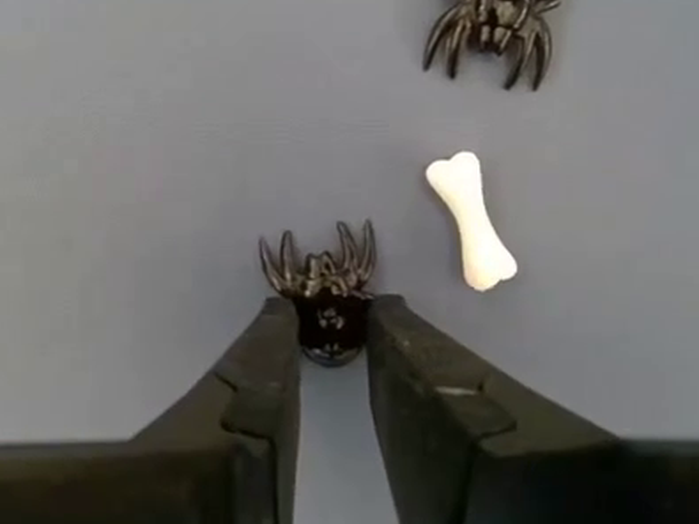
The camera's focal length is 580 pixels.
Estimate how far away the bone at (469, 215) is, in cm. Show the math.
Actual size ≈ 2.4 cm
Edges: (448, 159), (496, 283)
Size in the image = √((496 - 448)² + (283 - 159)²) = 133 px
Distance = focal length × actual size / size in the image = 580 × 2.4 / 133 = 10.5 cm
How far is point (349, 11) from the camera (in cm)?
10.4
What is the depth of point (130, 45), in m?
0.11
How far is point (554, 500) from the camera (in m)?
0.05
